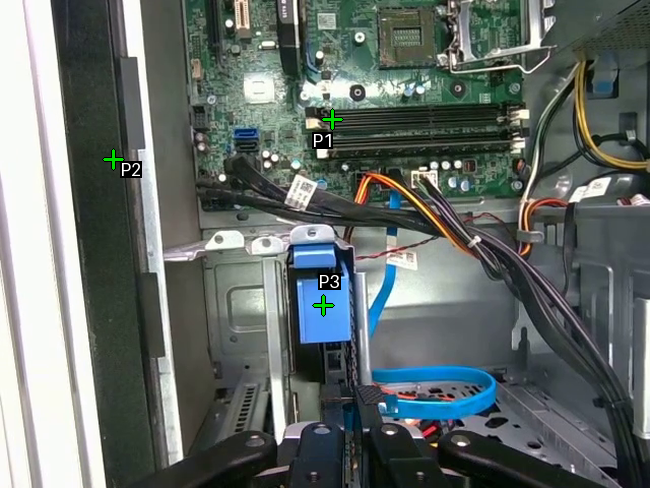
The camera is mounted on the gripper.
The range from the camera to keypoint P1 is 28.7 cm.
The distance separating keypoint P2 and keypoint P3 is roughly 9.3 cm.
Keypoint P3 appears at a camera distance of 16.3 cm.
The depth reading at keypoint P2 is 13.7 cm.
